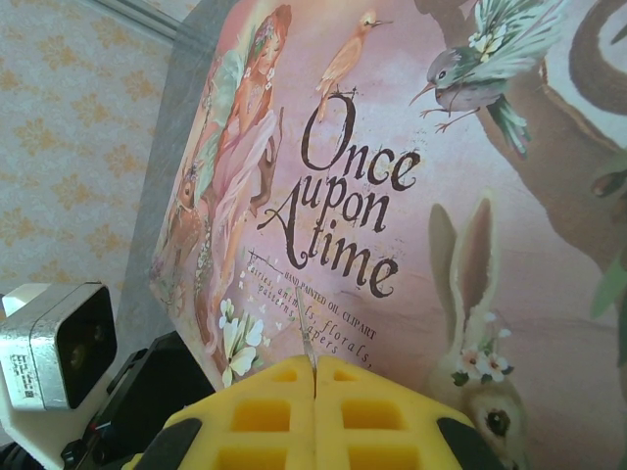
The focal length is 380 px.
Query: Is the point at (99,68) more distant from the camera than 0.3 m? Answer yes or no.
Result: Yes
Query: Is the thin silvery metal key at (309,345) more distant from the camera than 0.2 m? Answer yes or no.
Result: No
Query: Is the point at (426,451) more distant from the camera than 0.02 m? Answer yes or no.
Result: Yes
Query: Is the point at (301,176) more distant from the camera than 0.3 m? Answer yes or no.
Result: No
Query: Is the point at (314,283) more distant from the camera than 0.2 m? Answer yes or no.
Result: No
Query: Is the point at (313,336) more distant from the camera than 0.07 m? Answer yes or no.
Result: Yes
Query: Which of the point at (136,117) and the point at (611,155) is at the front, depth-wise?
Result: The point at (611,155)
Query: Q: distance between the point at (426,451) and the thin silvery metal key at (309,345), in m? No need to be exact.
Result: 0.06 m
